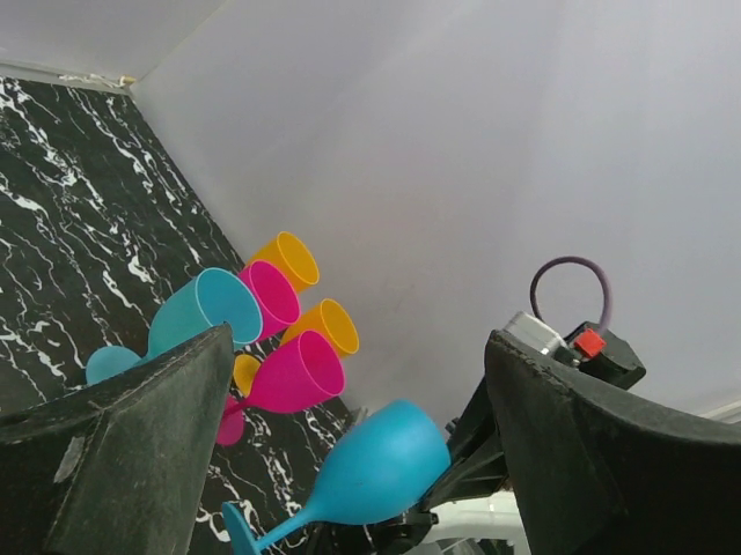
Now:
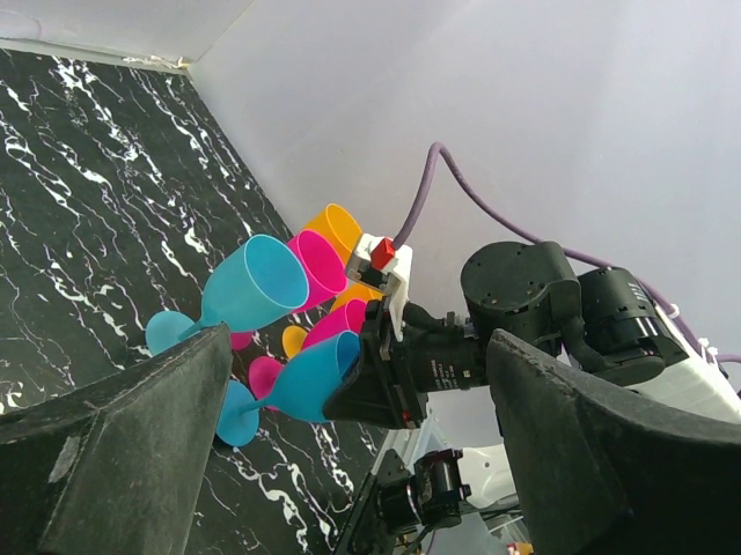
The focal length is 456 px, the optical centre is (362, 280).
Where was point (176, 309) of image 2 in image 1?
[120, 343]
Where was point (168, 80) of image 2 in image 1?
[109, 100]
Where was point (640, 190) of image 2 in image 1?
[575, 218]
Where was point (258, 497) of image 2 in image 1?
[210, 538]
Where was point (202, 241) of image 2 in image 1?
[146, 269]
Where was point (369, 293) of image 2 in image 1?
[323, 321]
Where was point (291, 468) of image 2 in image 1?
[243, 505]
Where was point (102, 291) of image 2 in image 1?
[37, 328]
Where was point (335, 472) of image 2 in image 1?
[288, 505]
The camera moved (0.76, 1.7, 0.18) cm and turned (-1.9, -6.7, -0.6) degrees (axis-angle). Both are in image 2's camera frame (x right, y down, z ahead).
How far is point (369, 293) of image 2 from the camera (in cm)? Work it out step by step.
Same point in image 1: (323, 321)
Lens distortion: small
With the camera's turn undone = (323, 321) rotated by (1.9, 6.7, 0.6) degrees = (376, 306)
Parallax in y = 306 - 293 = 13 px
Pixels from centre = 306 - 280 = 26 px
Depth = (focal length * move down - pixels from centre * move ahead) / parallax = (456 * 1.7 - 26 * 0.18) / 13 = (775.2 - 4.68) / 13 = 770.52 / 13 = 59.3 cm
